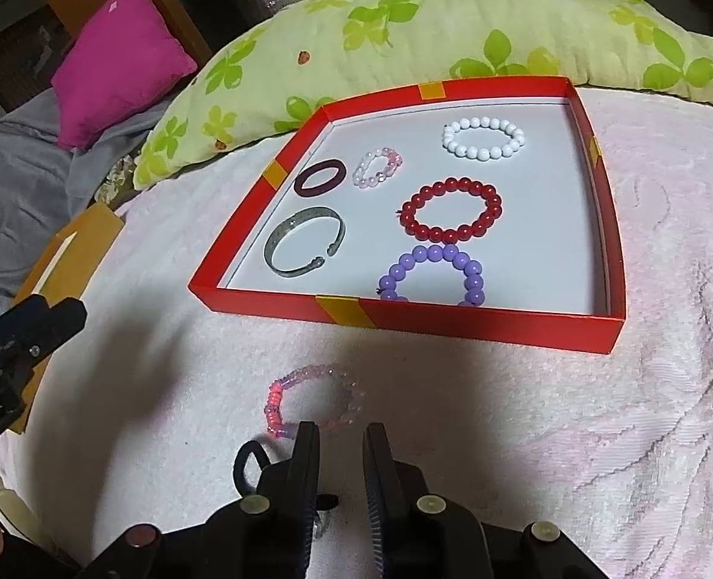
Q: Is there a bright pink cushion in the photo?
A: Yes, there is.
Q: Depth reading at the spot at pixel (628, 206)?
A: 19.7 centimeters
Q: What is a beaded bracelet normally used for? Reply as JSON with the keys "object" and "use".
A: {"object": "beaded bracelet", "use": "worn around the wrist as jewellery"}
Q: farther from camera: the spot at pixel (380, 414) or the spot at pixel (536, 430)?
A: The spot at pixel (380, 414)
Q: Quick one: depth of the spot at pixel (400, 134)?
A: 32.6 centimeters
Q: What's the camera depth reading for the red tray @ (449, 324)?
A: 17.6 centimeters
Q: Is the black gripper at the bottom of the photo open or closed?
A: Open
